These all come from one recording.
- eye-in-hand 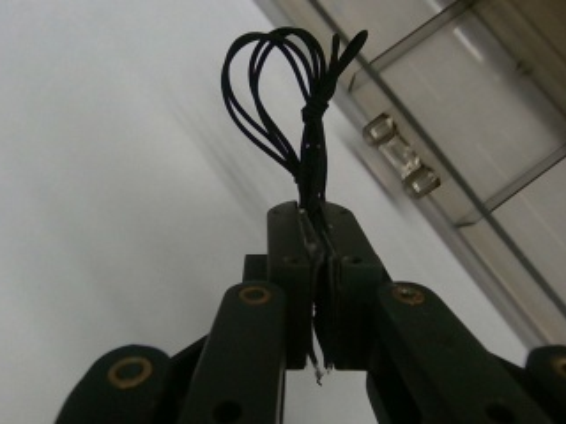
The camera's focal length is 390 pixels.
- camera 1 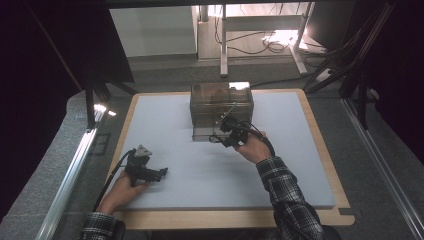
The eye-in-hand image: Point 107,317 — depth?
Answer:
156 millimeters
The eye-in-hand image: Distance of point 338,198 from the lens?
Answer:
163 millimeters
